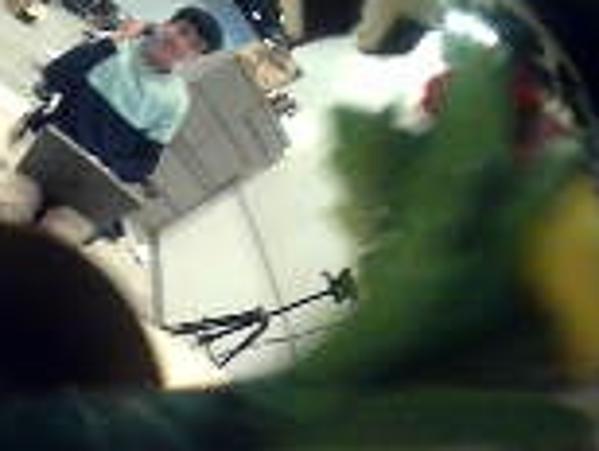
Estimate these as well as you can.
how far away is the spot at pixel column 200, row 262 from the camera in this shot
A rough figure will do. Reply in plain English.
The camera is 2.0 meters from the spot at pixel column 200, row 262.
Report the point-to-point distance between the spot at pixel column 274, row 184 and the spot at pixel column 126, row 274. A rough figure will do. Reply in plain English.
approx 1.2 meters
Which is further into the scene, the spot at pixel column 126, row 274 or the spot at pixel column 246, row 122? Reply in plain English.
It would be the spot at pixel column 246, row 122.
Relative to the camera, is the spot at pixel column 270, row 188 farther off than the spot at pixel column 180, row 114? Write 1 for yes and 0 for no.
1
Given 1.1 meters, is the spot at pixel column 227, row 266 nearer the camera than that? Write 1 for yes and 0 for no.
0
